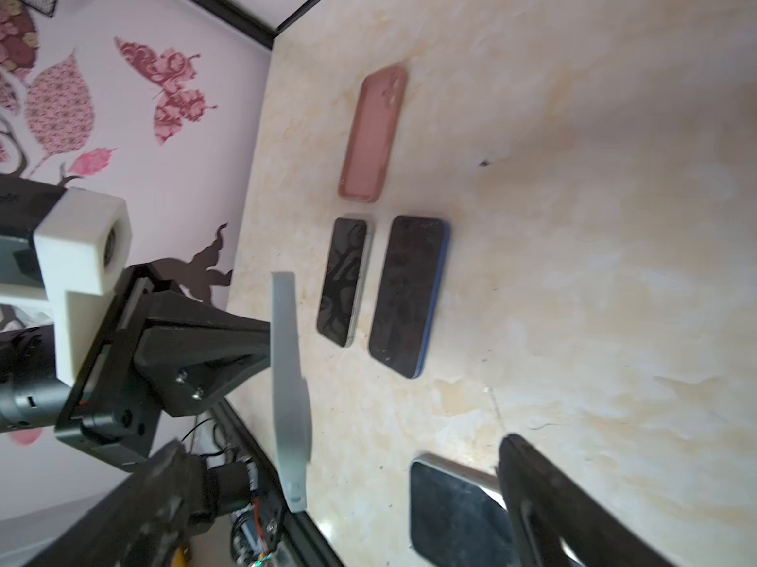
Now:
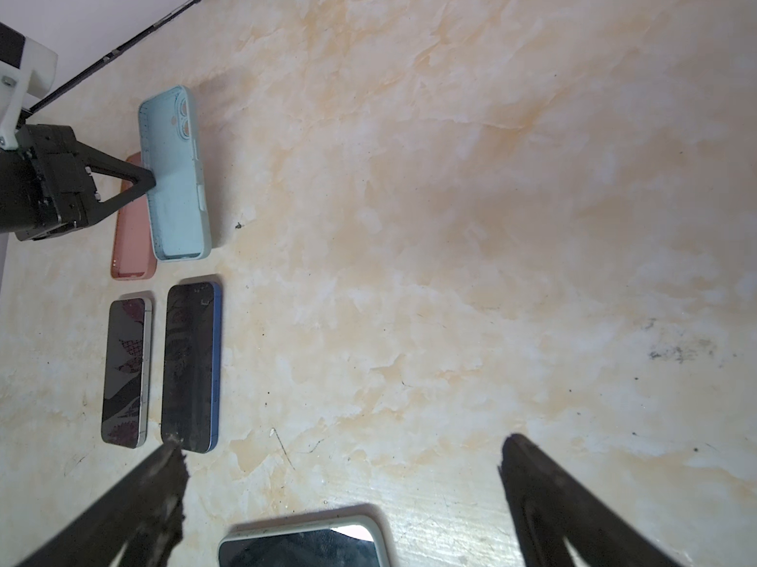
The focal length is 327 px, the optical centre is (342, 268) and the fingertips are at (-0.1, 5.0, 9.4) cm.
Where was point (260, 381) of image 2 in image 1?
[481, 335]
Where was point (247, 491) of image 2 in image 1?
[446, 429]
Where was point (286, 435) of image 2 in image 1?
[504, 399]
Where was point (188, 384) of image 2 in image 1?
[401, 311]
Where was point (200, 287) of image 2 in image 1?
[429, 223]
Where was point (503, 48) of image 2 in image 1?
out of view
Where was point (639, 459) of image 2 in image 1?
out of view
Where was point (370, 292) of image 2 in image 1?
[683, 283]
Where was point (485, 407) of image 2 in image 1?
out of view
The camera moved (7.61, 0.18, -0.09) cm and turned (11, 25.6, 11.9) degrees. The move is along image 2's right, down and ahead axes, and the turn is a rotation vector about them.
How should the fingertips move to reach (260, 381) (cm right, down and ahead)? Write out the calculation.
In image 1: (481, 335)
Lens distortion: small
With the camera's turn undone = (481, 335) rotated by (-11, -25.6, -11.9) degrees = (347, 380)
Parallax in x = 347 - 260 = 87 px
Pixels from centre = 347 - 342 = 5 px
Depth = (focal length * move right - pixels from centre * move ahead) / parallax = (327 * 7.61 - 5 * (-0.09)) / 87 = (2488.47 - (-0.45)) / 87 = 2488.92 / 87 = 28.6 cm
Right of the camera: about -7.2 cm
Down from the camera: about 9.3 cm
Offset = (right, down, depth) - fingertips = (-7.2, 9.3, 28.6) - (-0.1, 5.0, 9.4) = (-7.1, 4.3, 19.2) cm
Between the fingers? no
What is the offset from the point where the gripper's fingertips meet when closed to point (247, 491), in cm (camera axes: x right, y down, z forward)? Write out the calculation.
In image 1: (446, 429)
Lens distortion: small
With the camera's turn undone = (446, 429) rotated by (-11, -25.6, -11.9) degrees = (339, 490)
Parallax in x = 339 - 247 = 92 px
Pixels from centre = 339 - 342 = -3 px
Depth = (focal length * move right - pixels from centre * move ahead) / parallax = (327 * 7.61 - (-3) * (-0.09)) / 92 = (2488.47 - 0.27) / 92 = 2488.2 / 92 = 27.0 cm
Right of the camera: about -7.9 cm
Down from the camera: about 17.2 cm
Offset = (right, down, depth) - fingertips = (-7.9, 17.2, 27.0) - (-0.1, 5.0, 9.4) = (-7.8, 12.2, 17.6) cm
Between the fingers? no
